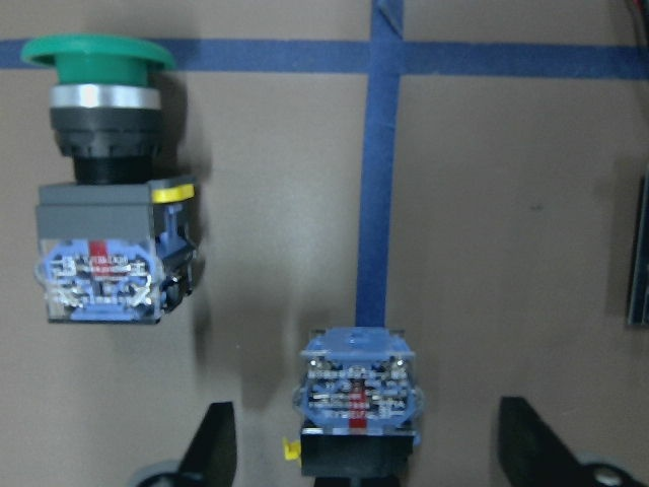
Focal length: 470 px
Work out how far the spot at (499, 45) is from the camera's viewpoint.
14.3 centimeters
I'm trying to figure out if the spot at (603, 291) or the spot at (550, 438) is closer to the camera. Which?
the spot at (550, 438)
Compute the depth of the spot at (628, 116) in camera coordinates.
14.4 centimeters
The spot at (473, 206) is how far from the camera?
15.1 centimeters
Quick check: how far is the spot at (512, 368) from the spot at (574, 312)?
2.7 centimeters
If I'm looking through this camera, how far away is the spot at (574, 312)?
15.4 centimeters
